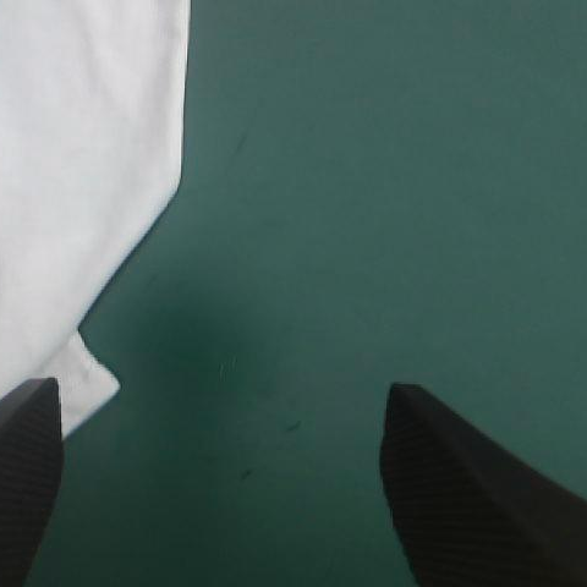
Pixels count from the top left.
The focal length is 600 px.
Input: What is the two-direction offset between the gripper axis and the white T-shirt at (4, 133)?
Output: In the end effector's frame, pointing the fingers straight at the white T-shirt at (4, 133) calls for a shift of 11.0 centimeters left and 2.7 centimeters up.
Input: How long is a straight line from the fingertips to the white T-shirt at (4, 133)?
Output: The white T-shirt at (4, 133) is located 23.7 centimeters from the end effector's fingertips.
